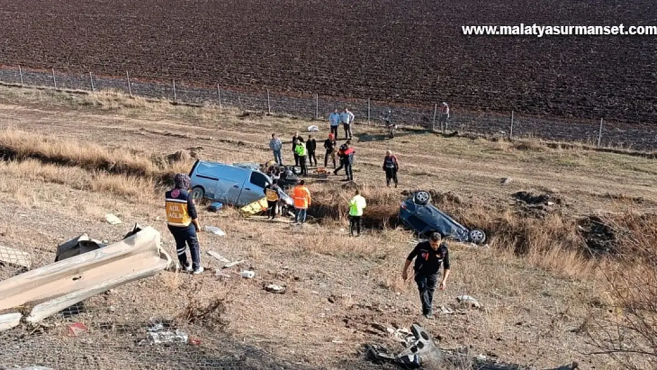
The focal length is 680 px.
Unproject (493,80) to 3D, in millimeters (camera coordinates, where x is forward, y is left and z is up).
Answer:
(36969, -8908, 5629)

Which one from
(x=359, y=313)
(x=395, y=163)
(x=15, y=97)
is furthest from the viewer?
(x=15, y=97)

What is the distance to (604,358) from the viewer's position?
9180mm

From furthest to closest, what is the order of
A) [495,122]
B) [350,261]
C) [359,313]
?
[495,122], [350,261], [359,313]

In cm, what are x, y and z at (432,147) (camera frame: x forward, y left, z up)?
(2495, -381, 136)

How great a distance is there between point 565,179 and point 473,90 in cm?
1472

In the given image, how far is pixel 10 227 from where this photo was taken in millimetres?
11922

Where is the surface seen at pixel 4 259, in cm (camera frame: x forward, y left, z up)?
(962, 456, -105)

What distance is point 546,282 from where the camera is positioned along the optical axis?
40.9 feet

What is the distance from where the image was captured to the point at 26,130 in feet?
89.1

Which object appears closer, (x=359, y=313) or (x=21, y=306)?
(x=21, y=306)

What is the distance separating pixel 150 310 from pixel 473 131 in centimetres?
2068

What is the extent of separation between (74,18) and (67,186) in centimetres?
4798

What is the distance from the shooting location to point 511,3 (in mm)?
56281

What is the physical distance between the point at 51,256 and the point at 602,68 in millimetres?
34682

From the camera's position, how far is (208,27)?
55688mm

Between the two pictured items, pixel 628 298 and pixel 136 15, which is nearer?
pixel 628 298

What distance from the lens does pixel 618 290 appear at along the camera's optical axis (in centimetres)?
709

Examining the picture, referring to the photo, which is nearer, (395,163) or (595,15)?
(395,163)

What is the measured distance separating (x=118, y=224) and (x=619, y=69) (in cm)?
3208

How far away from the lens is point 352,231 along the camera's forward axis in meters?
16.4

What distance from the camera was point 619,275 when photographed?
733 centimetres

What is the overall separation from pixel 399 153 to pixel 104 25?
4155cm
